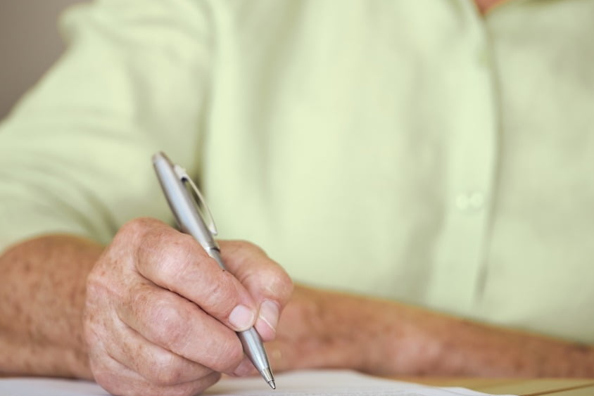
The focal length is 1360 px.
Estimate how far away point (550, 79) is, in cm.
101.9
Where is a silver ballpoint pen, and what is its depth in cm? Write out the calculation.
Location: (205, 238)
Opposite edges: (160, 152), (274, 388)
Size in pixels = sqrt((274 - 160)^2 + (388 - 152)^2) = 262 px
Actual size: about 13.5 cm
Depth = focal length * actual size / size in pixels = 1360 * 13.5 / 262 = 70.1 cm
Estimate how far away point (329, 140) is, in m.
0.992
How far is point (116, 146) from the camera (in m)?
0.939
